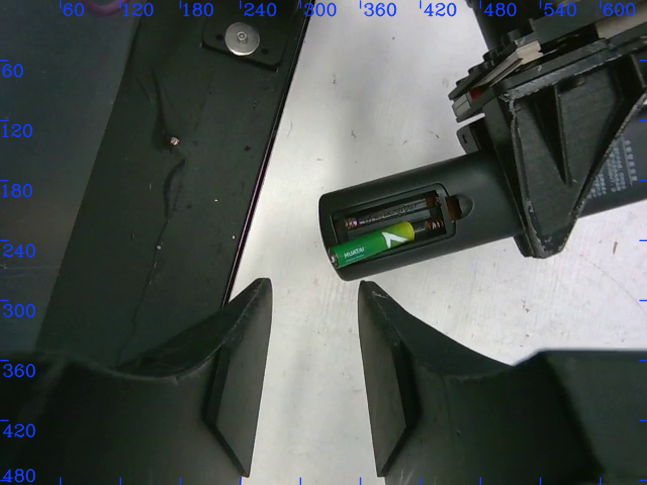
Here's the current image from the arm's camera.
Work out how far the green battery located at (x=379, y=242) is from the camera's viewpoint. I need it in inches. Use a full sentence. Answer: From the lens, the green battery located at (x=379, y=242) is about 7.4 in away.
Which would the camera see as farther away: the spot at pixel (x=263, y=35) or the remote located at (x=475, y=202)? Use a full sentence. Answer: Measured from the camera, the farther of the spot at pixel (x=263, y=35) and the remote located at (x=475, y=202) is the spot at pixel (x=263, y=35).
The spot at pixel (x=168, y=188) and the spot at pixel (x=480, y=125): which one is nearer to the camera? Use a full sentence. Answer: The nearer to the camera, of the spot at pixel (x=168, y=188) and the spot at pixel (x=480, y=125), is the spot at pixel (x=480, y=125).
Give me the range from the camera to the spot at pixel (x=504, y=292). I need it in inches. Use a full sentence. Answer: The camera is separated from the spot at pixel (x=504, y=292) by 14.5 in.
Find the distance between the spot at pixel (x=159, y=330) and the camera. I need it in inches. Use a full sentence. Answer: The spot at pixel (x=159, y=330) has a depth from the camera of 12.8 in.
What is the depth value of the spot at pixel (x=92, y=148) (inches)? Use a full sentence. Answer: The z-distance from the camera to the spot at pixel (x=92, y=148) is 13.0 in.
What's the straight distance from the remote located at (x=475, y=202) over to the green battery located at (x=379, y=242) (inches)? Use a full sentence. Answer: The remote located at (x=475, y=202) and the green battery located at (x=379, y=242) are 2.0 in apart.
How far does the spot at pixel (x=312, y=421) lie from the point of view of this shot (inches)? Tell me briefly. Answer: The depth of the spot at pixel (x=312, y=421) is 13.3 in.
